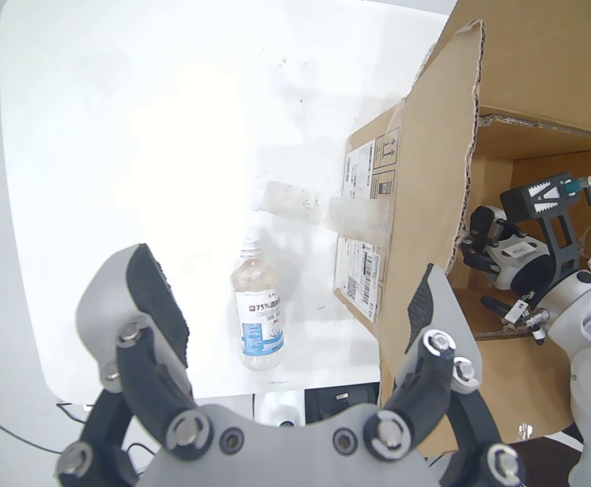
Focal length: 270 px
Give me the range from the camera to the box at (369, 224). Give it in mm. 297 millimeters
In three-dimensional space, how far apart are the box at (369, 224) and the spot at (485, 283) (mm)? 301 millimeters
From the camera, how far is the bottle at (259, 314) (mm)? 346 millimeters
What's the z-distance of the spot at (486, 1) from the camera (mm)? 179 millimeters
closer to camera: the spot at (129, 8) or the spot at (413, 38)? The spot at (129, 8)
